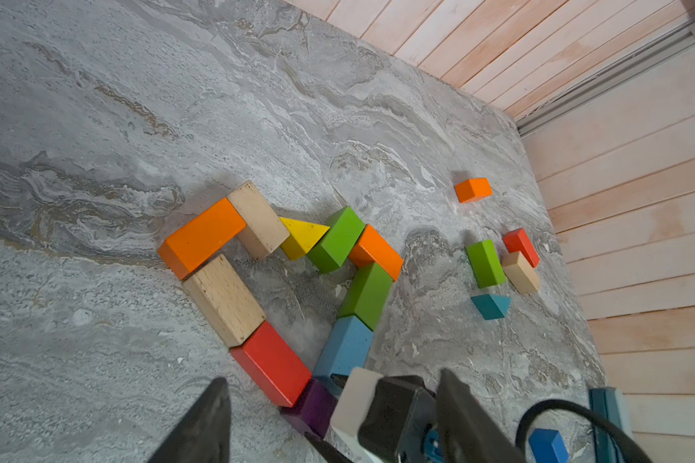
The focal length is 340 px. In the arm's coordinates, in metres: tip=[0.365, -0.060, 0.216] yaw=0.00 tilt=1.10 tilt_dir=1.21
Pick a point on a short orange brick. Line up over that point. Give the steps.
Short orange brick: pixel (377, 249)
Spot straight below the gripper: (169, 397)
Error right in the image ~ 0.172 m
Error up in the image ~ 0.127 m
Image right, in the arm's axes = (cos(yaw), sin(yaw)) = (cos(0.00), sin(0.00)) = (1.000, 0.000)
Image up, in the arm's axes = (-sin(yaw), cos(yaw)) = (0.000, 1.000)
Move = error right * image right + error up * image up = 0.172 * (1.000, 0.000) + 0.127 * (0.000, 1.000) = (0.172, 0.127) m
Goal = tip + move = (0.365, -0.060) + (0.172, 0.127) = (0.537, 0.067) m
Length of the move = sqrt(0.172**2 + 0.127**2) = 0.214 m
Lined up before moving (within 0.02 m)? 0.214 >= 0.02, so no
